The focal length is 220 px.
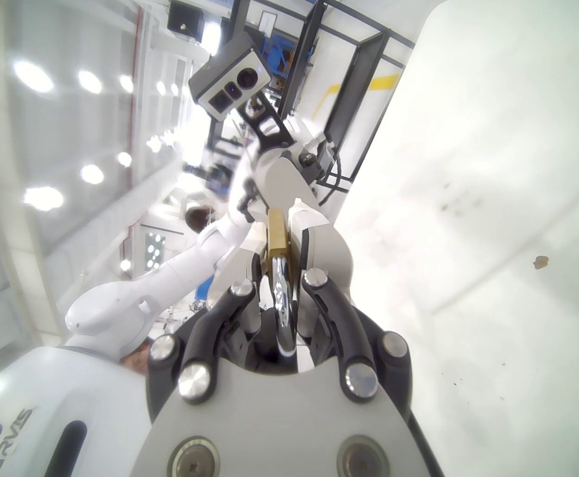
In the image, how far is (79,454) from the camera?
7.93 inches

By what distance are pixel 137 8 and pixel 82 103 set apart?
80.29 inches

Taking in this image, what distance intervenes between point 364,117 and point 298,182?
68.33 inches

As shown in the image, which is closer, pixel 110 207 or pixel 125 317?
pixel 125 317

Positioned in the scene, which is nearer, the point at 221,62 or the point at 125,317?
the point at 221,62

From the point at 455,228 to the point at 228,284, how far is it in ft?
1.054

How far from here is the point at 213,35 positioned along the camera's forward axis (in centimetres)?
340.3

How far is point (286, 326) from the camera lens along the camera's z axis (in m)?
0.106

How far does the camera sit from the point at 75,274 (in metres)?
3.683

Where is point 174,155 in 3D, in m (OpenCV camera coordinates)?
(-2.890, -2.073, 5.376)

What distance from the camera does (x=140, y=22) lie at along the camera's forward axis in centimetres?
345.3

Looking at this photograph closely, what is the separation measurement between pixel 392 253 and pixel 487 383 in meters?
0.219

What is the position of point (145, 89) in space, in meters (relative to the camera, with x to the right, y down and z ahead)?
(-2.852, -2.955, 4.084)

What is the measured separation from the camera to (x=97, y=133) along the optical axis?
11.273 ft

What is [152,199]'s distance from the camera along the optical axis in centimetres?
498.9

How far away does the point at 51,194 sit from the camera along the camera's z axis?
2.961 metres

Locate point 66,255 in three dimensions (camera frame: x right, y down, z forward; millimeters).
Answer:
(-3678, 289, 3422)

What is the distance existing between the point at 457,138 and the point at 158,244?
6.034 m

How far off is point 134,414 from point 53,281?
4.706 m

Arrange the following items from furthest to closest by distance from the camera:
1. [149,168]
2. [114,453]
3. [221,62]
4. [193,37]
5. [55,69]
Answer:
[149,168] > [193,37] > [55,69] > [114,453] > [221,62]

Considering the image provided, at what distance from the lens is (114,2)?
9.391ft

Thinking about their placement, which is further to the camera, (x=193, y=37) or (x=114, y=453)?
(x=193, y=37)

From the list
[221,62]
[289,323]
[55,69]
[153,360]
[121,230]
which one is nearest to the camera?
[153,360]
